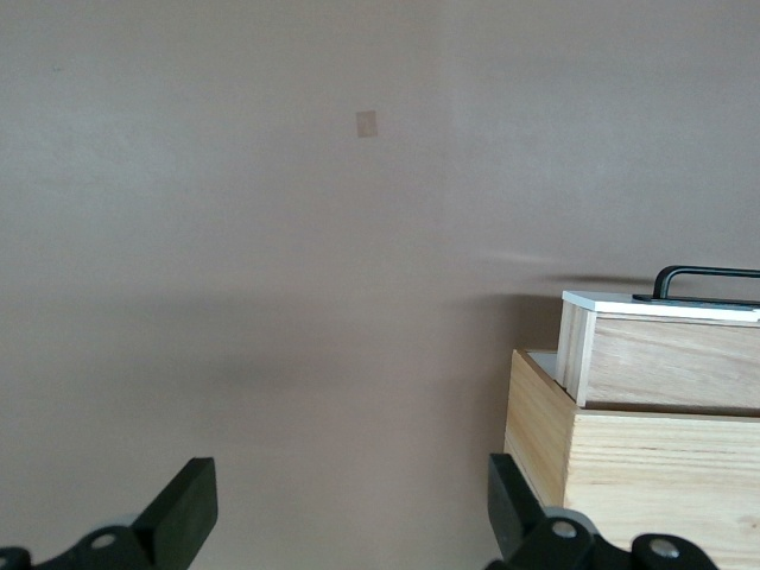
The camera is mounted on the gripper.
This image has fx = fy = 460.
fingertips to the handle at x=666, y=276, full move in tool frame pls
Give it in metres. Answer: Right by 0.273 meters, up by 0.052 meters and forward by 0.266 meters.
